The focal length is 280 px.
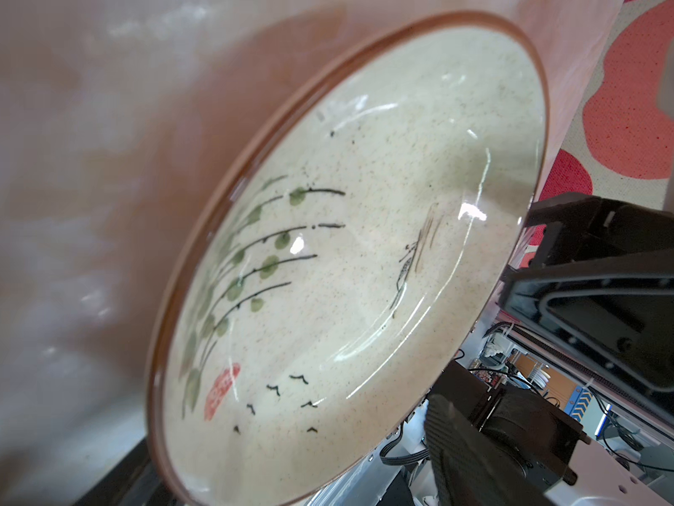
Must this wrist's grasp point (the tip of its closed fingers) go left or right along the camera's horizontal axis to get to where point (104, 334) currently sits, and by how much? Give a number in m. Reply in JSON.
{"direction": "left", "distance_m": 0.053}

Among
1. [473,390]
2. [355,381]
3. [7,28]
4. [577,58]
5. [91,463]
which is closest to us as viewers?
[7,28]

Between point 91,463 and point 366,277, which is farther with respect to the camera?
point 366,277

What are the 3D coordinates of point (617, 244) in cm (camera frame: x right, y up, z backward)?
(14.4, 0.4, -15.9)

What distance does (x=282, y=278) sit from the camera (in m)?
0.10

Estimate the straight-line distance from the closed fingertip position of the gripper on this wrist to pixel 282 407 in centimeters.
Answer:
4.3

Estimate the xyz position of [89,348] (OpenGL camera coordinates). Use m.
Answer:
(-0.065, -0.023, -0.069)

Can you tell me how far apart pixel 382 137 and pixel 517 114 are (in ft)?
0.17

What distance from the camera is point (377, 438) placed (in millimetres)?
160

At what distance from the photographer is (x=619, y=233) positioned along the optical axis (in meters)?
0.16

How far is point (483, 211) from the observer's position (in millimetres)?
148

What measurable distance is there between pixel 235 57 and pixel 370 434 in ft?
0.56

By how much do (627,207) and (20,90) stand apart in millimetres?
230

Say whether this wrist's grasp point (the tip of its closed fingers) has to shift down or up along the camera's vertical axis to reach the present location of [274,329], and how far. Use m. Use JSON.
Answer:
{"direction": "up", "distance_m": 0.021}

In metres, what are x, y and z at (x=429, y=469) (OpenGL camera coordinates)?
(0.136, -0.302, -0.442)

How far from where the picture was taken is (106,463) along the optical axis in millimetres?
89

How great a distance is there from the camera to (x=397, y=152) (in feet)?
0.33

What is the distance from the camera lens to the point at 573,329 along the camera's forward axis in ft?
0.39

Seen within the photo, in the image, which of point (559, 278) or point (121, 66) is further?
point (559, 278)

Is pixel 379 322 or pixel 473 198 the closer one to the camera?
pixel 473 198

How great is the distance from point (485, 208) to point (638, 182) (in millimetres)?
408

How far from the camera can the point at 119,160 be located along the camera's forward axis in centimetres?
5.6

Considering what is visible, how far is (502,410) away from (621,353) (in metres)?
0.25

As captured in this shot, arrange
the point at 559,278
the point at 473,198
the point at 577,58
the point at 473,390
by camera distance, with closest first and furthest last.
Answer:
the point at 559,278
the point at 473,198
the point at 577,58
the point at 473,390

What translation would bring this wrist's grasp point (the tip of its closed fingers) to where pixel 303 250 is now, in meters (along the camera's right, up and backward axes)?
(-0.004, 0.050, -0.007)

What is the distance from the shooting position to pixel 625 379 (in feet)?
0.40
